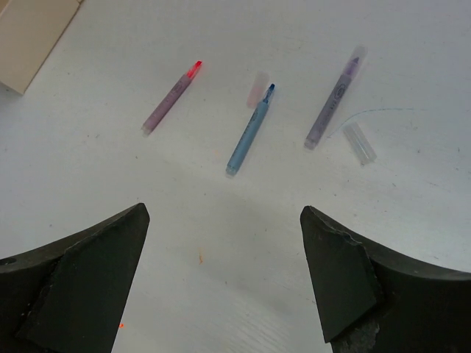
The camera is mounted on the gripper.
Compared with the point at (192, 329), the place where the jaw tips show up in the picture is higher.
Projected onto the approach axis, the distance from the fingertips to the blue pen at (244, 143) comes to 5.0 inches.
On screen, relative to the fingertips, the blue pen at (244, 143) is higher.
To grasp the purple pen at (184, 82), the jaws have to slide left.
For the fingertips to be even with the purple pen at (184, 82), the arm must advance 8.5 inches.
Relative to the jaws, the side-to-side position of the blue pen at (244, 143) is 0.6 inches right.
